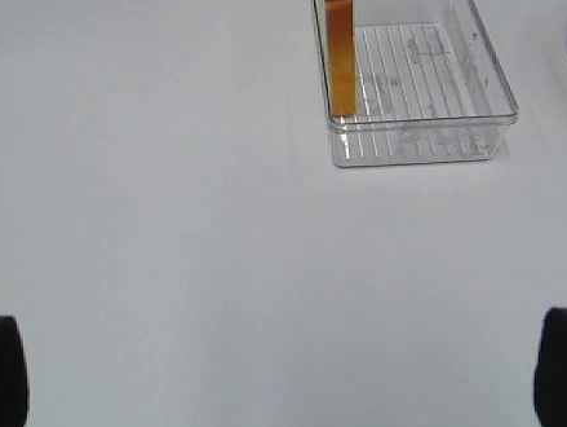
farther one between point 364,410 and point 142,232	Point 142,232.
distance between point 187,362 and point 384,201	17.9 cm.
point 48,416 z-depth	36.5 cm.
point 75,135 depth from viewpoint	50.4 cm.
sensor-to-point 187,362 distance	38.3 cm.
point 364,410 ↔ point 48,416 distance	17.8 cm.
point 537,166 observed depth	47.8 cm.
